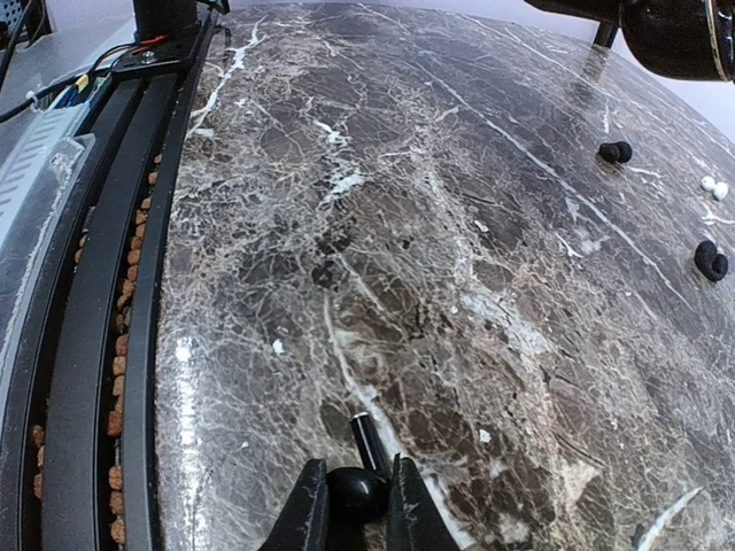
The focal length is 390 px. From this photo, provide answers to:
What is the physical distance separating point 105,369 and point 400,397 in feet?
0.323

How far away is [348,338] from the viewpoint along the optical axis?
0.422 ft

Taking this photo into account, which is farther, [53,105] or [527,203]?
[53,105]

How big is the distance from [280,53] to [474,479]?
13.05 inches

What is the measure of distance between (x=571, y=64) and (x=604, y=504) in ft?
1.637

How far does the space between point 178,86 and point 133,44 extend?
0.378ft

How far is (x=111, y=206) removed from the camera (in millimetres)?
159

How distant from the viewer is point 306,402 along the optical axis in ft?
0.370

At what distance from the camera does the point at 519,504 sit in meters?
0.096

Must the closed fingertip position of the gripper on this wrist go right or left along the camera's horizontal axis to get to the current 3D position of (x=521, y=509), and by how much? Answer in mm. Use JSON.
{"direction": "right", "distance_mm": 48}

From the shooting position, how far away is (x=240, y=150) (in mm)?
192

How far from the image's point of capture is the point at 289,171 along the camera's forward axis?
18.4 cm

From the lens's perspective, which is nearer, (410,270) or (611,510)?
(611,510)

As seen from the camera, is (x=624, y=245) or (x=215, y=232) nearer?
(x=215, y=232)

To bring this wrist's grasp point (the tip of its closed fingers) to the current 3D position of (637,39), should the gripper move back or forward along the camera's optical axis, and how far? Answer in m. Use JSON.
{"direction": "back", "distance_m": 0.024}

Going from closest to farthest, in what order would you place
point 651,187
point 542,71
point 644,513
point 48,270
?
point 644,513 < point 48,270 < point 651,187 < point 542,71

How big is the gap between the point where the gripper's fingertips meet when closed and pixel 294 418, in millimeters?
26

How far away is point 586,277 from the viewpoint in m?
0.158

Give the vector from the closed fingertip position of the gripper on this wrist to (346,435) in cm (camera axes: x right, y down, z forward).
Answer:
(-0.3, -0.6, 1.4)

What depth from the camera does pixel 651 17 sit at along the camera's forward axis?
2.44 inches

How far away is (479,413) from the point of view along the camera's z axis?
115 millimetres

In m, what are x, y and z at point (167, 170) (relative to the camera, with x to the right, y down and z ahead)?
(-0.096, -0.054, 0.179)

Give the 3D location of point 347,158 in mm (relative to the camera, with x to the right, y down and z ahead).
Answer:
(-5, -60, 195)

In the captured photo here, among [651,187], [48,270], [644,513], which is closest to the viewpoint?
[644,513]

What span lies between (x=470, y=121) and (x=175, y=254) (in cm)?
19.9

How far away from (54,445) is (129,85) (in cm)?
26.6

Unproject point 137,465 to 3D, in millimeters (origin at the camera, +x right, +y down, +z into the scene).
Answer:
(-64, 55, 93)
